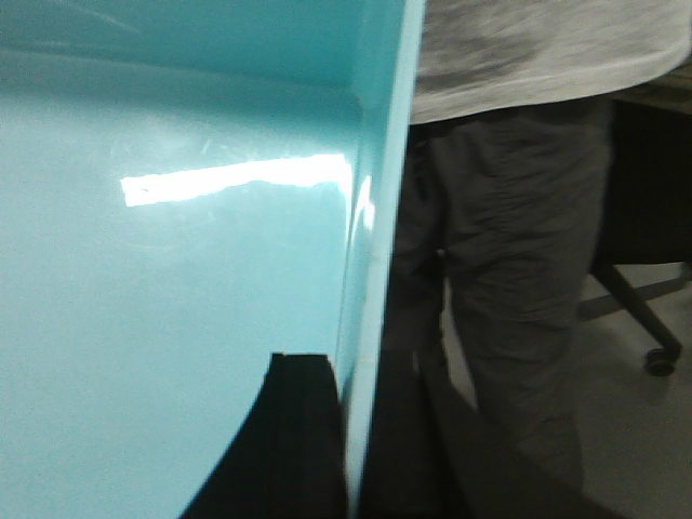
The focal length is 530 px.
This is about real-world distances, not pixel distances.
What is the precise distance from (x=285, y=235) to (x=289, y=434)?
125mm

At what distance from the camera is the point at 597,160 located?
577mm

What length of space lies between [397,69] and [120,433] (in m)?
0.148

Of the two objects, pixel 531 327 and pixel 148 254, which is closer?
pixel 148 254

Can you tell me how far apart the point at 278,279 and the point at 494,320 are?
55.3 centimetres

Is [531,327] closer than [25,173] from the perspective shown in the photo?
No

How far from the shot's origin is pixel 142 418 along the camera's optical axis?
185 millimetres

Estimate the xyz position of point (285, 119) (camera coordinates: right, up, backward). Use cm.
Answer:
(-2.3, 4.9, -21.5)

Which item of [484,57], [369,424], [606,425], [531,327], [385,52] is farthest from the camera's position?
[606,425]

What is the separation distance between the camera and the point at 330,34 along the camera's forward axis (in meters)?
0.196

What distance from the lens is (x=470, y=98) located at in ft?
1.671

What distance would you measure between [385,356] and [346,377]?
0.010m

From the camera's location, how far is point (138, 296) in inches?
7.58

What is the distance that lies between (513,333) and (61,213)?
613 millimetres

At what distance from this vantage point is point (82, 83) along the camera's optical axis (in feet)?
0.677

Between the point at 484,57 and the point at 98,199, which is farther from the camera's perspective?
the point at 484,57

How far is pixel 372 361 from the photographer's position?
10.4cm

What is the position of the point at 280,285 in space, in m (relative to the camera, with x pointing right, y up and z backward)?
(-0.023, -0.017, -0.202)

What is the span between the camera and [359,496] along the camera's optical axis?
78 mm

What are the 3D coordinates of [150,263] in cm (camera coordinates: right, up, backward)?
(-6.9, -0.8, -19.4)

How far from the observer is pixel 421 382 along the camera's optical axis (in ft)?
0.317

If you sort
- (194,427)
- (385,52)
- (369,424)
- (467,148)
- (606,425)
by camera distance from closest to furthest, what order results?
(369,424), (385,52), (194,427), (467,148), (606,425)

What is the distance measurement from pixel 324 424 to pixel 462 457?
0.90 inches
